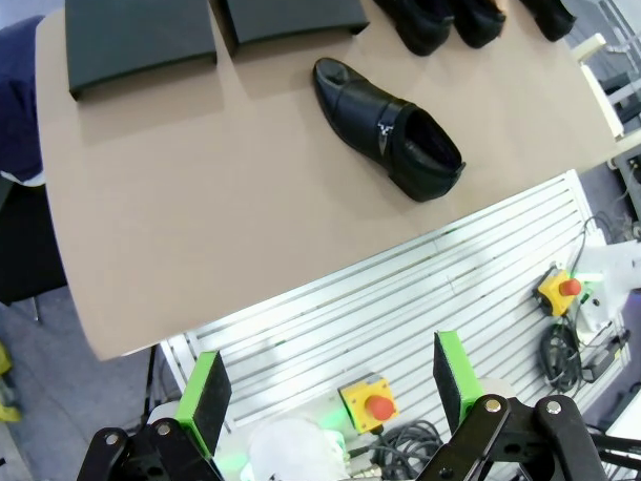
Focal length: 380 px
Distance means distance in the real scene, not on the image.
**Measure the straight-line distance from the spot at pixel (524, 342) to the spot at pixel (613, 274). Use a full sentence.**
The vector from the spot at pixel (524, 342) to the spot at pixel (613, 274) has a length of 266mm.

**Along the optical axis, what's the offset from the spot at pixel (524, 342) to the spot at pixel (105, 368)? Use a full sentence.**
Along the depth axis, the spot at pixel (105, 368) lies beyond the spot at pixel (524, 342) by 454mm.

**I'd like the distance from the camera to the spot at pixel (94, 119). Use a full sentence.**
The z-distance from the camera to the spot at pixel (94, 119) is 471mm.

